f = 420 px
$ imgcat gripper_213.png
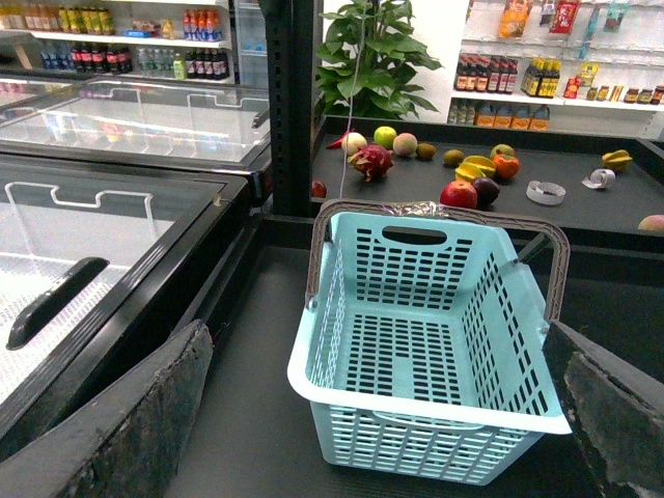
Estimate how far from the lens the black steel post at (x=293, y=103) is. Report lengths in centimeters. From the lens, the black steel post at (x=293, y=103) is about 82.2 cm away.
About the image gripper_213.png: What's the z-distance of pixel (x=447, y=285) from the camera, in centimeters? From the look of it, pixel (x=447, y=285) is 72.8 cm from the camera.
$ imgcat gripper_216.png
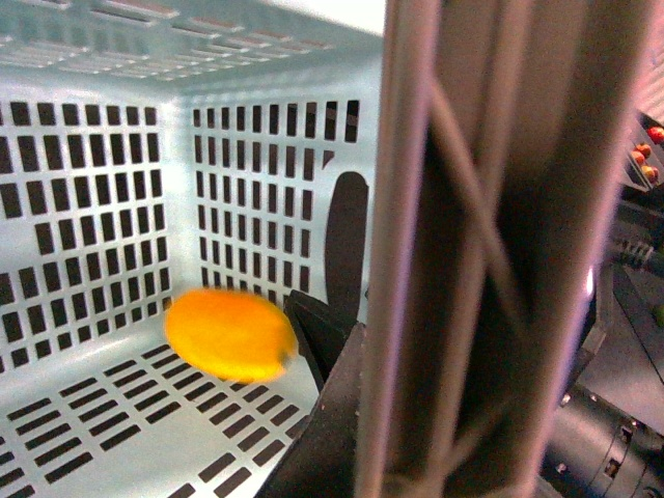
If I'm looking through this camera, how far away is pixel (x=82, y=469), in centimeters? Pixel (x=82, y=469) appears at a camera distance of 22.9 cm.
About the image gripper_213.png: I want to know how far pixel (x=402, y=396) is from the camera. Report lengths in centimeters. The camera depth at pixel (x=402, y=396) is 61.8 cm.
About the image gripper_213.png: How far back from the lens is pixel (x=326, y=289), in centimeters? The depth of pixel (x=326, y=289) is 55.0 cm.
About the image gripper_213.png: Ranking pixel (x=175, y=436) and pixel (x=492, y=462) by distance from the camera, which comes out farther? Ranking pixel (x=175, y=436) and pixel (x=492, y=462) by depth, the farther comes out as pixel (x=492, y=462).
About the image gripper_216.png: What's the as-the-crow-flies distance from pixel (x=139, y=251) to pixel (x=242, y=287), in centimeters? From pixel (x=139, y=251) to pixel (x=242, y=287) it is 8.0 cm.
